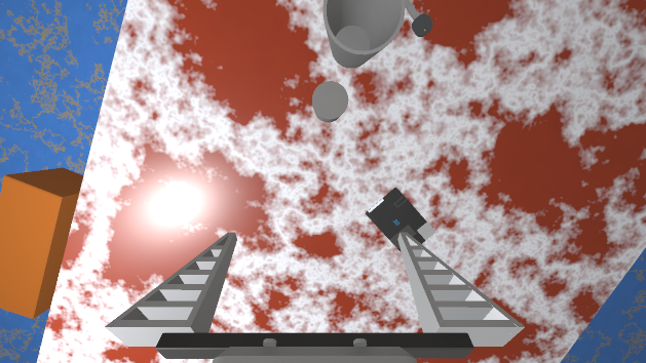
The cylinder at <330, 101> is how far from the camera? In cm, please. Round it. 23 cm
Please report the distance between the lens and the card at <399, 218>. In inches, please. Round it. 13 in
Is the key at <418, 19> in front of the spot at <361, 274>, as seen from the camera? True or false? true
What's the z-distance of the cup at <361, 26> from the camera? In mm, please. 267 mm
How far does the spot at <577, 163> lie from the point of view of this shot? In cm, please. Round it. 31 cm
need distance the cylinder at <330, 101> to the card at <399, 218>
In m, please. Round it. 0.18 m
